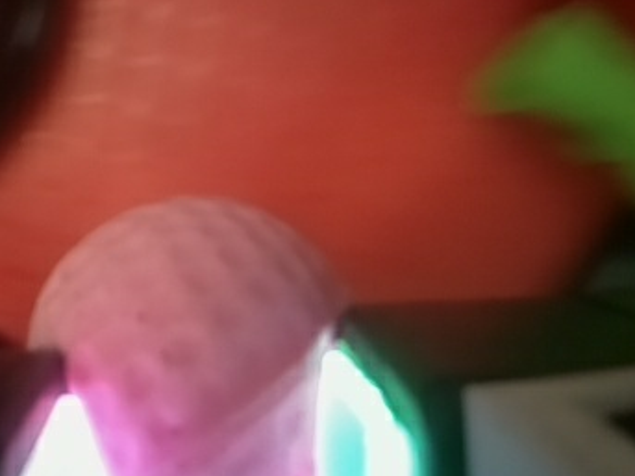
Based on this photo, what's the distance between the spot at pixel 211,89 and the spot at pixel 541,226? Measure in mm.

Somewhere around 61 mm.

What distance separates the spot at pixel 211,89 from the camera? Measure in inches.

About 3.9 in from the camera.

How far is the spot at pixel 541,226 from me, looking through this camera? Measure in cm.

Depth: 11.1 cm.

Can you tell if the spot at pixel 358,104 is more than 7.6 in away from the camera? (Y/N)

N

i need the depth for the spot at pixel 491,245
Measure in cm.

The camera is 11.0 cm from the spot at pixel 491,245.

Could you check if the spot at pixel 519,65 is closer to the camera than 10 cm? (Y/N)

Y

